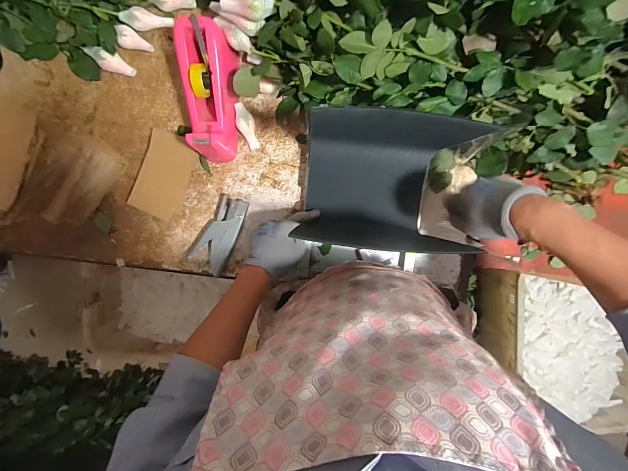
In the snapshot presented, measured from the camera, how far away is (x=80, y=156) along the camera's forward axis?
0.483 metres

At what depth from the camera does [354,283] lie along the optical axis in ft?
1.325

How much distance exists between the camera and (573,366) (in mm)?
1222

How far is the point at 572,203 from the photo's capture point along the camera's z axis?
24.09 inches

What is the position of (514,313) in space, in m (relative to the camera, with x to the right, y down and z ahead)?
(0.739, 0.287, 1.157)

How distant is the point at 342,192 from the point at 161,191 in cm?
33.8

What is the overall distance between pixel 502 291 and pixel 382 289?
1080 millimetres

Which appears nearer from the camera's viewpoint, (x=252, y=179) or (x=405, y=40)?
(x=405, y=40)

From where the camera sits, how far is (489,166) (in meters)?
0.467

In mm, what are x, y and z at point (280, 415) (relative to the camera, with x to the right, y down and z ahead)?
(-23, 123, 215)

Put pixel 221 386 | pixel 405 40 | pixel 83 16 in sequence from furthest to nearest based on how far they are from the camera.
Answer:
pixel 83 16
pixel 405 40
pixel 221 386

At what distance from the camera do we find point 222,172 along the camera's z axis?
590mm

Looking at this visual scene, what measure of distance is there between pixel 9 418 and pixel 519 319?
1.829 metres

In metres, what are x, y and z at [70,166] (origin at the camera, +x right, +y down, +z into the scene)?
(-0.371, -0.105, 0.475)

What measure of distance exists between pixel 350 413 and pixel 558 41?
53.9 cm

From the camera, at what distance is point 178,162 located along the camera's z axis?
1.897 feet

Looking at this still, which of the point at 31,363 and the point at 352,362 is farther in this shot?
the point at 31,363

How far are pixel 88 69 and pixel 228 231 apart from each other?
0.372 meters

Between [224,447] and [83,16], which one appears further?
[83,16]

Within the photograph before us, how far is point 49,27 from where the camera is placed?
0.522 metres

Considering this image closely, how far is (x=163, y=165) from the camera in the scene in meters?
0.577

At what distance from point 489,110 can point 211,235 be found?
518 millimetres

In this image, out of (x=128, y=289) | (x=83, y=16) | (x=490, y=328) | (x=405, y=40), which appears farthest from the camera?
(x=490, y=328)
